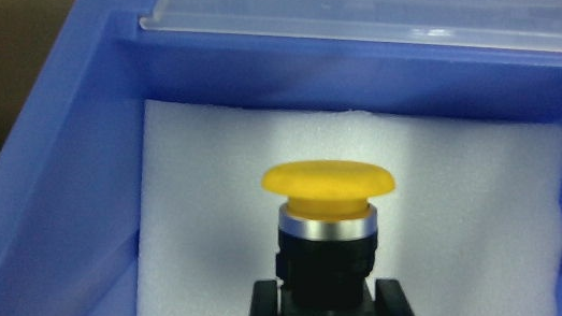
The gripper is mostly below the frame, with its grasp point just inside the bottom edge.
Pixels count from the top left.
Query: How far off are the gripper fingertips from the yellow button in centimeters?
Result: About 4.3 centimetres.
